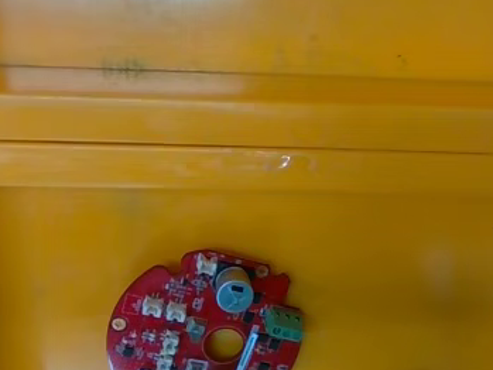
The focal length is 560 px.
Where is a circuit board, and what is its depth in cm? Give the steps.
Location: (163, 332)
Edges: (110, 365), (288, 306)
Size in pixels = sqrt((288 - 110)^2 + (365 - 306)^2) = 188 px
Actual size ≈ 8.8 cm
Depth = focal length * actual size / size in pixels = 560 * 8.8 / 188 = 26.2 cm
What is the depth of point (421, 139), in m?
0.186
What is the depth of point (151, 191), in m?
0.250
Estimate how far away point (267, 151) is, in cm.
18.5
